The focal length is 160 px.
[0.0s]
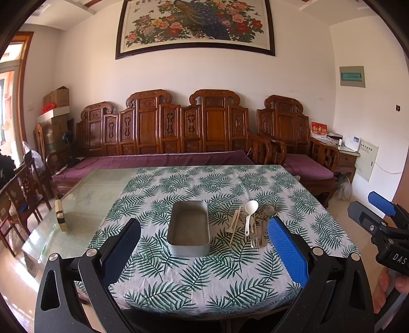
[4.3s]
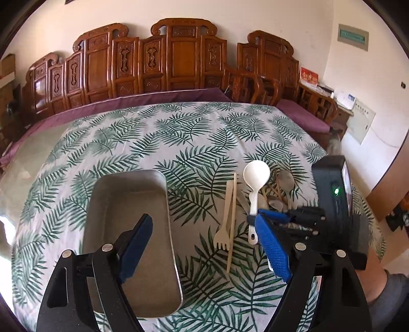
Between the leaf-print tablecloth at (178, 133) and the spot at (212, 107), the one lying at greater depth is the spot at (212, 107).
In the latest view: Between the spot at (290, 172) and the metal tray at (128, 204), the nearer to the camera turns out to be the metal tray at (128, 204).
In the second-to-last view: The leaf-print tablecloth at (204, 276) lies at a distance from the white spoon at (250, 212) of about 12 inches.
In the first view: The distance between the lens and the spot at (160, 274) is 13 inches.
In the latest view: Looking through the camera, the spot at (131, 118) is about 19 inches away.
